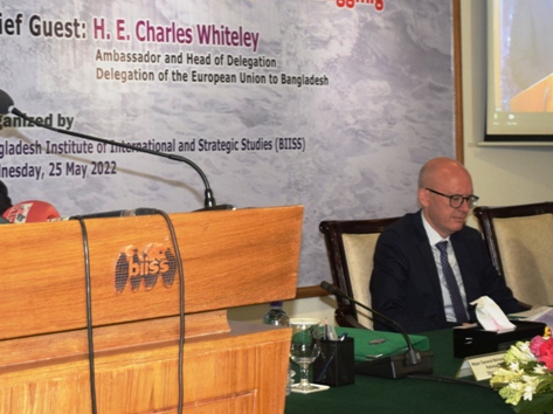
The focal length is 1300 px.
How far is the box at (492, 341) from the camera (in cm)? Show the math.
Edge pixels: (452, 343), (544, 334)
Actual span across the view ≈ 23.8 cm
Apparent span = √((544 − 452)² + (343 − 334)²) = 92 px
Distance = focal length × actual span ÷ apparent span = 1300 × 23.8 ÷ 92 = 336.3 cm
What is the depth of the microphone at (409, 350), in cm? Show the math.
Edge pixels: (327, 282), (397, 378)
Actual span across the view ≈ 29.6 cm
Apparent span = √((397 − 327)² + (378 − 282)²) = 119 px
Distance = focal length × actual span ÷ apparent span = 1300 × 29.6 ÷ 119 = 323.4 cm
